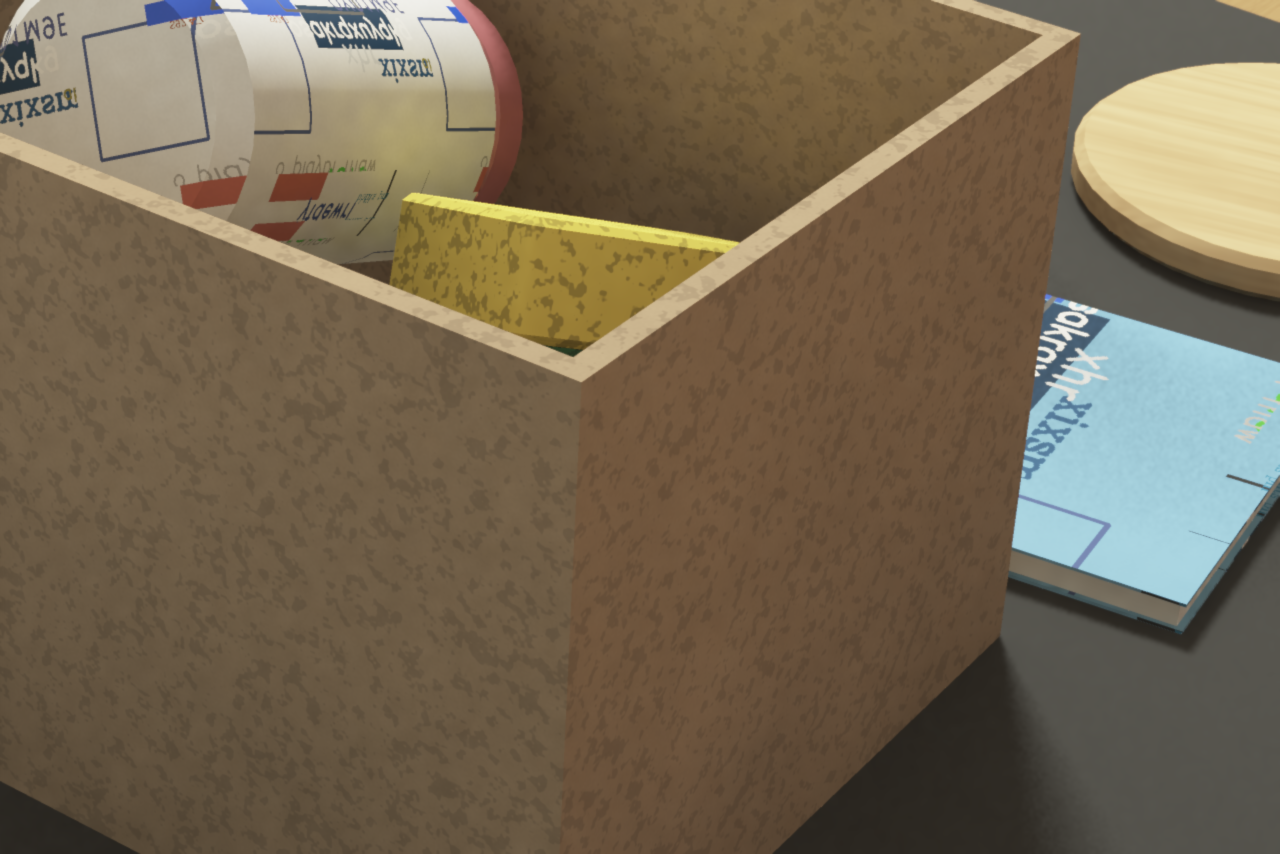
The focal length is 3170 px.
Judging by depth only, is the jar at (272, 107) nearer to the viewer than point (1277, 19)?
Yes
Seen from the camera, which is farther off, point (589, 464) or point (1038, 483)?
point (1038, 483)
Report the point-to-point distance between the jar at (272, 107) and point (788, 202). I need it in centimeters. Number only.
15.4
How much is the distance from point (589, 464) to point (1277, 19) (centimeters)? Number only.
267.8
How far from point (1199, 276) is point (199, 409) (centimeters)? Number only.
42.7
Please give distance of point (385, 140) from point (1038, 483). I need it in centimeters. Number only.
22.8
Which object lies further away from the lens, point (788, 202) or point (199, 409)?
point (788, 202)
